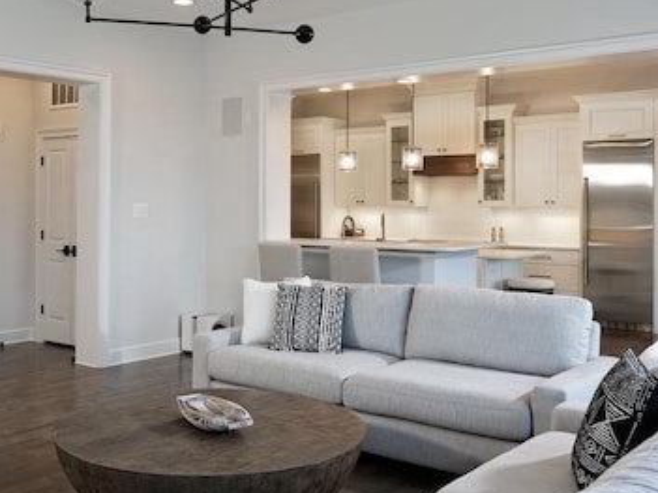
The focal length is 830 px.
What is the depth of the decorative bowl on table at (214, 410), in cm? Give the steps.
Edge pixels: (178, 409), (252, 418)
Physical size ≈ 29.3 cm
Size in the image = sqrt((252 - 178)^2 + (418 - 409)^2) = 75 px
Depth = focal length * physical size / size in the image = 830 * 29.3 / 75 = 324.3 cm
